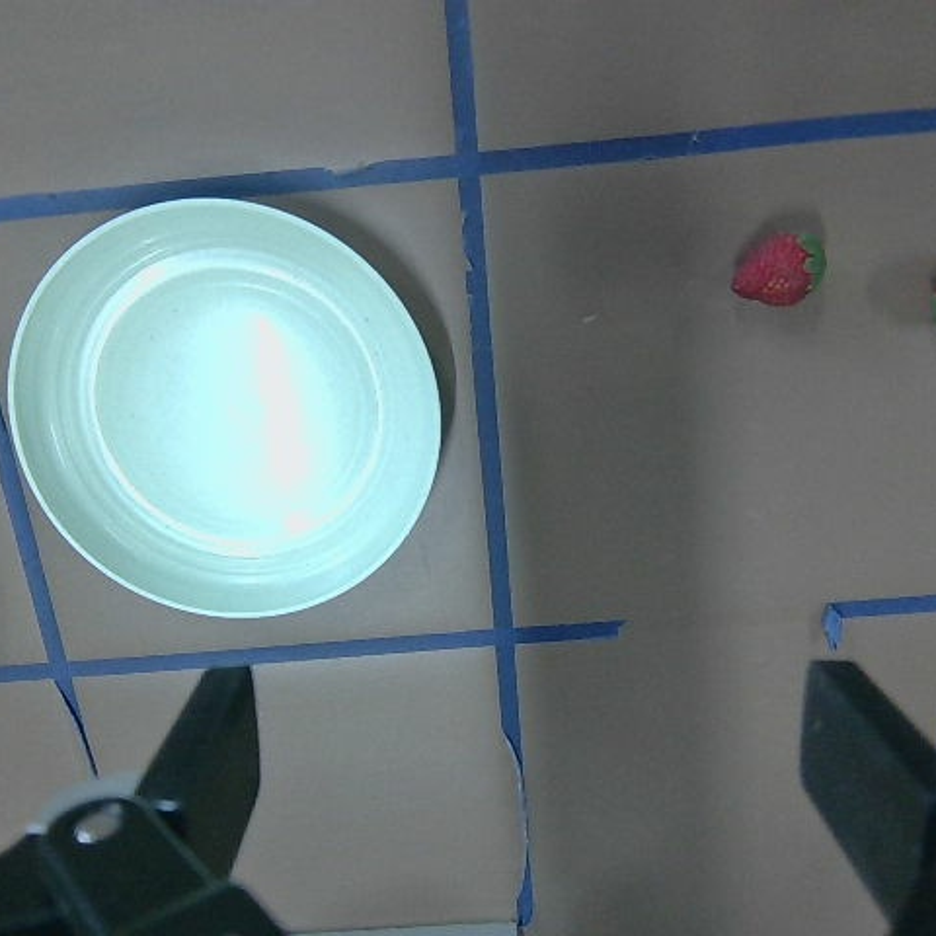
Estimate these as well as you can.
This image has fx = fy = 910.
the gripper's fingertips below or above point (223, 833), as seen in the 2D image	above
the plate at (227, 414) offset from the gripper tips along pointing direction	0.280 m
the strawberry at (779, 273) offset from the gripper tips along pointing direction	0.251 m
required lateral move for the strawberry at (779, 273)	right
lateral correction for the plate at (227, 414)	left 0.130 m
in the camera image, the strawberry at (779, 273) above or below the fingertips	above
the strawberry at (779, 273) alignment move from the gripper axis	right 0.118 m / up 0.070 m
